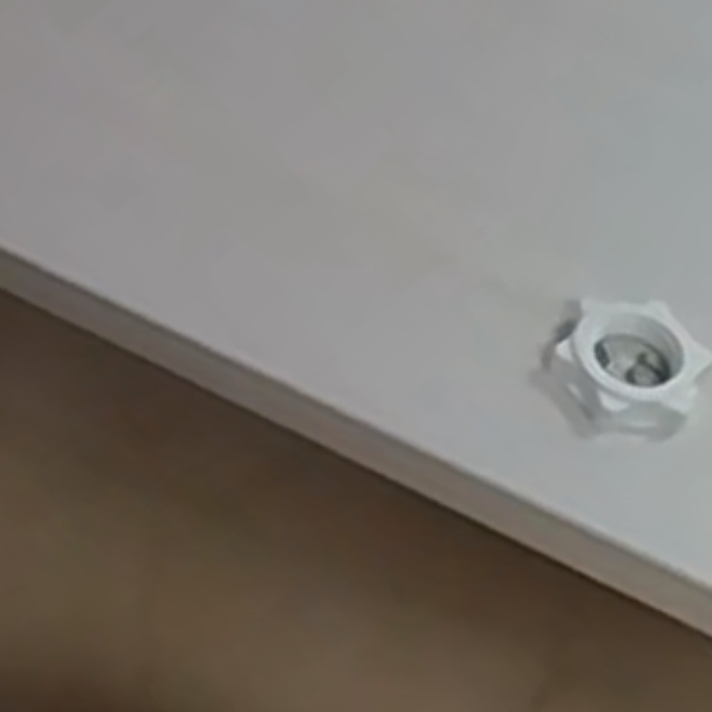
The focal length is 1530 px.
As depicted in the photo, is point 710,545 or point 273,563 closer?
point 710,545

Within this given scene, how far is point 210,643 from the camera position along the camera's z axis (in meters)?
1.426

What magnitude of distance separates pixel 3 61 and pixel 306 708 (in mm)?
823

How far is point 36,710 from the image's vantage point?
4.797ft

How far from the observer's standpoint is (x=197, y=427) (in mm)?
1420

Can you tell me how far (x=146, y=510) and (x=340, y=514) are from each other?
7.65 inches

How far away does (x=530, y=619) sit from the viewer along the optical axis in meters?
1.299

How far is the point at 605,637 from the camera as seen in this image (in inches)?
49.77

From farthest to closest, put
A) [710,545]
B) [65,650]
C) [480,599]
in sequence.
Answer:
[65,650] → [480,599] → [710,545]

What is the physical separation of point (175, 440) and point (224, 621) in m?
0.170

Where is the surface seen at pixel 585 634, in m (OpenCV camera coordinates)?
(0.182, 0.222, 1.276)

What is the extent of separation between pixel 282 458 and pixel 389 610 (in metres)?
0.164

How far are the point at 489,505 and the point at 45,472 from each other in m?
0.985

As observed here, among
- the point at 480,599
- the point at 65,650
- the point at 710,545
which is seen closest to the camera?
the point at 710,545

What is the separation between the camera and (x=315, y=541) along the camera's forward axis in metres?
1.397

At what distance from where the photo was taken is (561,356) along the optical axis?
563 mm

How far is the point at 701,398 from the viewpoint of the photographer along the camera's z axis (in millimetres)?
565

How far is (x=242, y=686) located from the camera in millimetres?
1416

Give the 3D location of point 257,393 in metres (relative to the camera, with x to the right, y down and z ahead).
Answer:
(-0.036, 0.014, 0.564)

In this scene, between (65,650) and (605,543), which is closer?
(605,543)

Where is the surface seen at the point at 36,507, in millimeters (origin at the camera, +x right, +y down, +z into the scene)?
(-308, 147, 1471)

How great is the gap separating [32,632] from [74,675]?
59 mm
